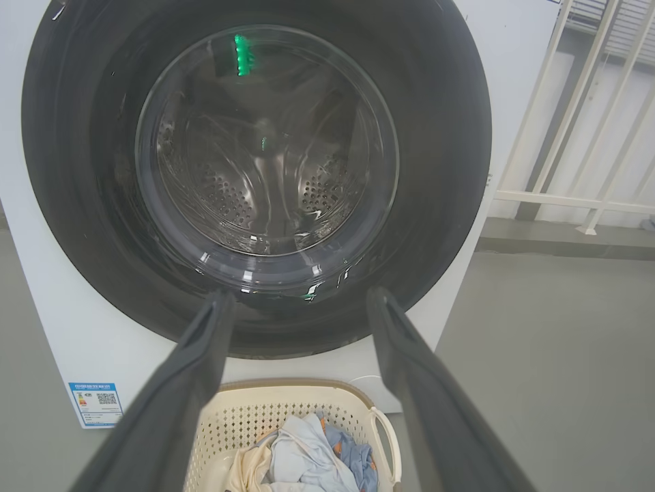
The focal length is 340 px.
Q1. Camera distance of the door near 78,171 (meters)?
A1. I'd say 0.315 m.

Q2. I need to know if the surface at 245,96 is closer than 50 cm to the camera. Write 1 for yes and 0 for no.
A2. 1

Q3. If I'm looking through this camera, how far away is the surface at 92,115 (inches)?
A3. Maybe 11.6 in.

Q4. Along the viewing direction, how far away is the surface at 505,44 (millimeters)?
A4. Maybe 355 mm.

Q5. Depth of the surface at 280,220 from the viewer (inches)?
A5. I'd estimate 17.7 in.

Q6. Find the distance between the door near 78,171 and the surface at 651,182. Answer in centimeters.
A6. Roughly 193.4 cm in a straight line.

